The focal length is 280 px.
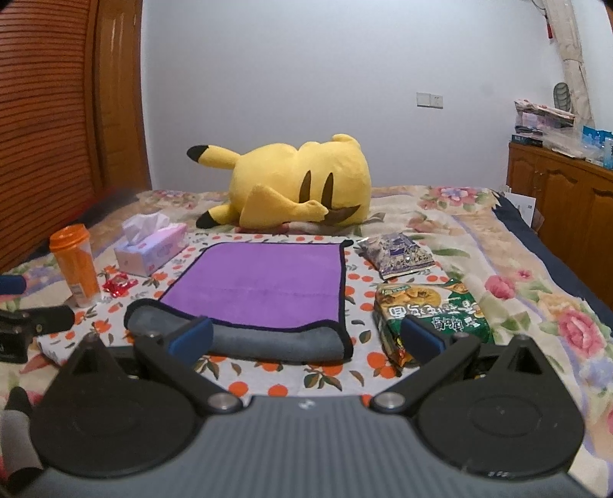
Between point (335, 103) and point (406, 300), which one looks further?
point (335, 103)

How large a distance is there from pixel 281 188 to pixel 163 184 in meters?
1.639

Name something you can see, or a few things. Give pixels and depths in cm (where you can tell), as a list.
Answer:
- green snack bag (429, 314)
- purple packet (397, 255): 49.2 cm

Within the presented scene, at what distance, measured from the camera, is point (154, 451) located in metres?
0.036

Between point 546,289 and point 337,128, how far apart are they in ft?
4.864

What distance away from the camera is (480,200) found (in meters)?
0.869

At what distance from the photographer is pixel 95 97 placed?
73.2 centimetres

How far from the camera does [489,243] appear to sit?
2.017ft

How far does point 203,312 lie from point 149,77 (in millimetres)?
2068

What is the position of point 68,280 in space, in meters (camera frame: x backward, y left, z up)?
(-0.355, 0.411, -0.052)

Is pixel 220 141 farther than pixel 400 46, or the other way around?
pixel 220 141

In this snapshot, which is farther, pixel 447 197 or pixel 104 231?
pixel 447 197

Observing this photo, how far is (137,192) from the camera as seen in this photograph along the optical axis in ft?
3.308

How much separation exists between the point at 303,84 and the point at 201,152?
1117 millimetres

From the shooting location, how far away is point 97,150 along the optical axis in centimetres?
82.0

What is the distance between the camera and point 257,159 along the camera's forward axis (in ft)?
2.337

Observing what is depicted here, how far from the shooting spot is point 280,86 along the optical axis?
1.540 m

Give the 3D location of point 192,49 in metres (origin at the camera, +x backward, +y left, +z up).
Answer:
(-1.461, 0.791, 1.370)
